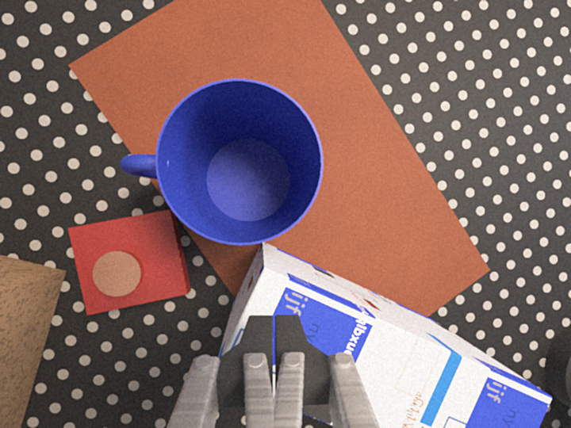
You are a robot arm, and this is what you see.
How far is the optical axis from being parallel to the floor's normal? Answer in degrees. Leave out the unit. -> 5
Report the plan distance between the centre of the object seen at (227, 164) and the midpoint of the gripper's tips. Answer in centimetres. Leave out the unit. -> 7
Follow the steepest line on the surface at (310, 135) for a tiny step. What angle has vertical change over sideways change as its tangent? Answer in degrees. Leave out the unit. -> 89
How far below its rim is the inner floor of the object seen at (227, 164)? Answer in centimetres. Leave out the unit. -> 9
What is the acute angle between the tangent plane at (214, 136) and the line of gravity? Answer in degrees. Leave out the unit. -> 7
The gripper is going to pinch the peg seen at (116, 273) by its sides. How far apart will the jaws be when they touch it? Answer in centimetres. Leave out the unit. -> 4
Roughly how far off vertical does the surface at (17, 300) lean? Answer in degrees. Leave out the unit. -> 0
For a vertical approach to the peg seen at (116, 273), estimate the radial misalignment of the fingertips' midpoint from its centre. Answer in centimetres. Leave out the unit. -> 12
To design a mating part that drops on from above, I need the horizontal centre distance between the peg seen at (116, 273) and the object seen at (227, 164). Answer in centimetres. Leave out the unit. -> 13
